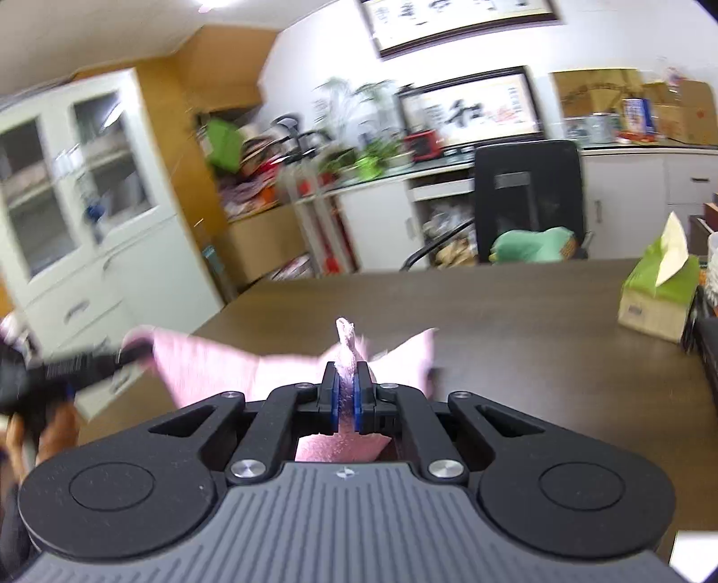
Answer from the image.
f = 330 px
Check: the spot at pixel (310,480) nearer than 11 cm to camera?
Yes.
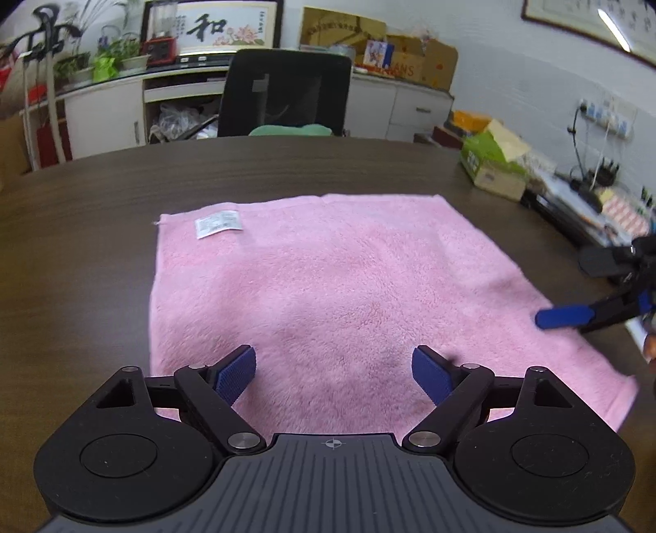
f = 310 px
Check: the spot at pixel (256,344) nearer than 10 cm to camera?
No.
